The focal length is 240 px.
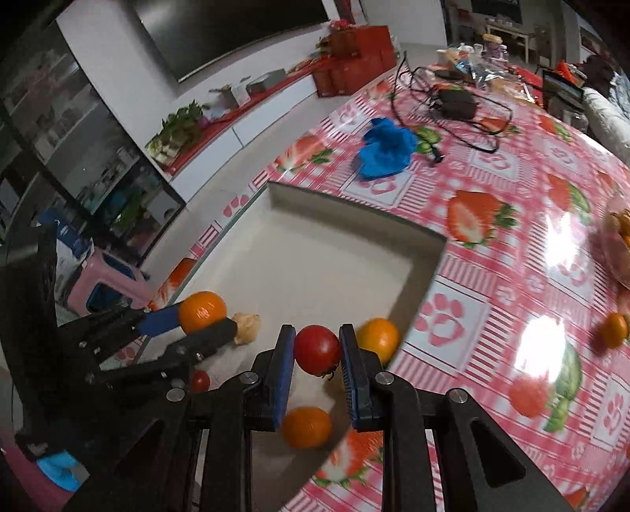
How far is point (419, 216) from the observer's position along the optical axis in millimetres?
230

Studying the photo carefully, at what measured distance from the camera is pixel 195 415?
61 millimetres

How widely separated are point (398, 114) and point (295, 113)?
1.65 metres

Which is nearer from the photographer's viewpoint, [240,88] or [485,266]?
[485,266]

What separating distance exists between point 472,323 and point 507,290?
48 mm

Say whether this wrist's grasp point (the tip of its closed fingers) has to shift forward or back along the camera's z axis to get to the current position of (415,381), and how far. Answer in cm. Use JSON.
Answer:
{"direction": "forward", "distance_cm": 2.8}

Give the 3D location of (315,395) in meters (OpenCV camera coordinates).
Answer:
(-0.002, 0.098, 0.170)

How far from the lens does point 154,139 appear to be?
3.647 feet

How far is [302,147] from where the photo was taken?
31.4 cm

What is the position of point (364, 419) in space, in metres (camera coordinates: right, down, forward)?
(0.014, 0.046, 0.063)

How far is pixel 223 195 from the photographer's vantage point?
130.9cm

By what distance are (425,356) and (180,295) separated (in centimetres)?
23.9

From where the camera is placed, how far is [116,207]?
3.235 feet

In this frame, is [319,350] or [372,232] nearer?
[319,350]

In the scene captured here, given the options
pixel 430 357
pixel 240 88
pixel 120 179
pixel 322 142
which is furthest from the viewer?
pixel 240 88

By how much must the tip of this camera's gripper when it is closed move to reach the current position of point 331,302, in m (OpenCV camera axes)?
(0.011, -0.007, 0.079)

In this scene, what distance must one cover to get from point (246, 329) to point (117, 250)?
1422 millimetres

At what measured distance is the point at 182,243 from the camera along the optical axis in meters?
1.20

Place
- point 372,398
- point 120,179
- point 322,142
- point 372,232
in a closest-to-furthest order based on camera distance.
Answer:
point 372,398 → point 372,232 → point 322,142 → point 120,179

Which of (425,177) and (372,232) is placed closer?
(372,232)

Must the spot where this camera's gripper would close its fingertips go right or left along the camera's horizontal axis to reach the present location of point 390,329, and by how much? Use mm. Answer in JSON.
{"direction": "right", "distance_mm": 48}

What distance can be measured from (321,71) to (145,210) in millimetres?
1728

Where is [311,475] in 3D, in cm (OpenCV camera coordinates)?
(-0.5, 15.7, 13.5)

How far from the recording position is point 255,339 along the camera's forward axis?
0.21 m

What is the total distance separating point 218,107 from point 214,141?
15.58 inches

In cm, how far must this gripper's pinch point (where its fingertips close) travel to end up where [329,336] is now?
2.1

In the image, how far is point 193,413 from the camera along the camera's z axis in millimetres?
61
